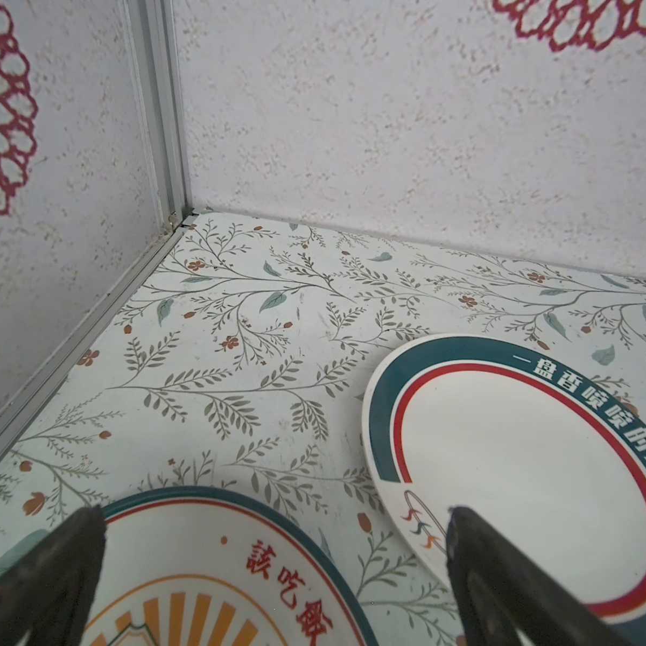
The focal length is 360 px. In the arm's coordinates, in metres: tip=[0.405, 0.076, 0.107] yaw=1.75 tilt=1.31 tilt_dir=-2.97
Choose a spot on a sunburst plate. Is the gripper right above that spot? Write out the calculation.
Sunburst plate: pixel (213, 571)
Where the gripper would land: (276, 618)
Offset right in the picture ≈ -0.031 m
Offset up in the picture ≈ 0.018 m
Picture right, in the arm's axes = (cos(yaw), sin(yaw)) = (cos(1.75), sin(1.75)) = (-0.178, 0.984)
Picture up, in the arm's axes = (-sin(yaw), cos(yaw)) = (-0.984, -0.178)
Move = offset right × picture right + offset up × picture up = -0.031 × (-0.178, 0.984) + 0.018 × (-0.984, -0.178) = (-0.012, -0.034) m
Goal = tip + move = (0.405, 0.076) + (-0.012, -0.034) = (0.393, 0.042) m
Length of the move = √((-0.012)² + (-0.034)²) = 0.036 m
Lined up (within 0.02 m)? 0.036 ≥ 0.02, so no
